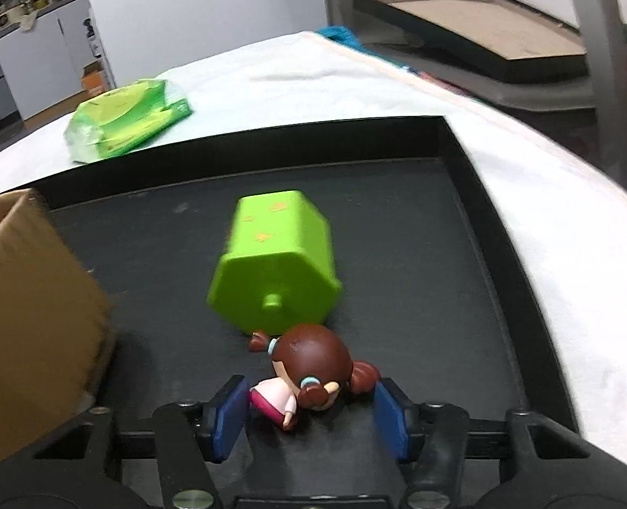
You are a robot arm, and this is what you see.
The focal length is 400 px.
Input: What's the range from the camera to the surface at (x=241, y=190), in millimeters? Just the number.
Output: 277
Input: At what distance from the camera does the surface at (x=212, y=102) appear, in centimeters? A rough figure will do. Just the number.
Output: 45
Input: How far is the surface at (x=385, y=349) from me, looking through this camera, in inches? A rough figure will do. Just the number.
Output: 7
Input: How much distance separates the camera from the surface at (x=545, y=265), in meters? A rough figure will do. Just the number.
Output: 0.20
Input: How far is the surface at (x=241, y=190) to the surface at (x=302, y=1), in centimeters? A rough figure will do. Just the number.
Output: 153
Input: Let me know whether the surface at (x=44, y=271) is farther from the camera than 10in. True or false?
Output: false
